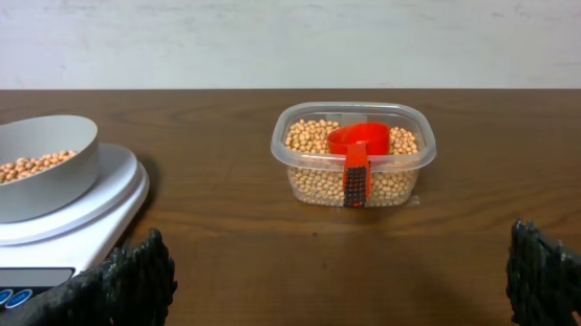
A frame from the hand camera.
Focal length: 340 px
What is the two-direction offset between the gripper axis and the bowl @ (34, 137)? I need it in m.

0.297 m left / 0.063 m down

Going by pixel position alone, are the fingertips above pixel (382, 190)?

no

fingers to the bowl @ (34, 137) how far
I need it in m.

0.382 m

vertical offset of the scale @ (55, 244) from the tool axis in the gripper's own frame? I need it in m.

0.122 m down

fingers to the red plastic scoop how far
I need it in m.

0.218 m

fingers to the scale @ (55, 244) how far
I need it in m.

0.298 m

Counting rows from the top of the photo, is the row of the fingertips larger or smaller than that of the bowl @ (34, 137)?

larger

